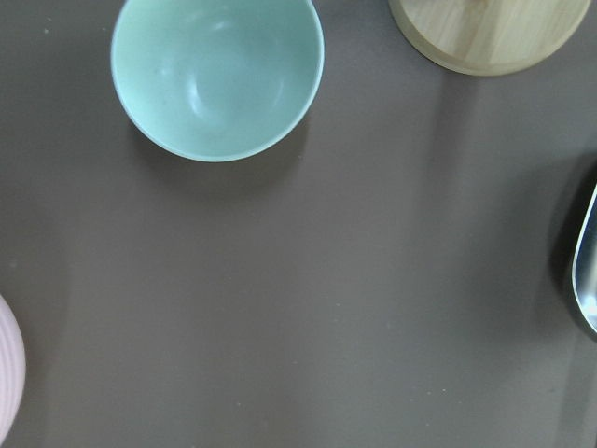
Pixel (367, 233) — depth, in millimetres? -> Pixel (367, 233) is at a depth of 326 millimetres.
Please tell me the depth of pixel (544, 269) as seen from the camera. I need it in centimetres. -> Seen from the camera, pixel (544, 269) lies at a depth of 32.1 centimetres.
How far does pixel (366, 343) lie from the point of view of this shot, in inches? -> Along the camera's viewing axis, pixel (366, 343) is 12.9 inches out.
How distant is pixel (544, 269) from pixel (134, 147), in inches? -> Taking depth into account, pixel (134, 147) and pixel (544, 269) are 12.7 inches apart.
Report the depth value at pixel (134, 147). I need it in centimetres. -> The camera sees pixel (134, 147) at a depth of 33.3 centimetres.
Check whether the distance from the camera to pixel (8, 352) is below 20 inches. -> yes
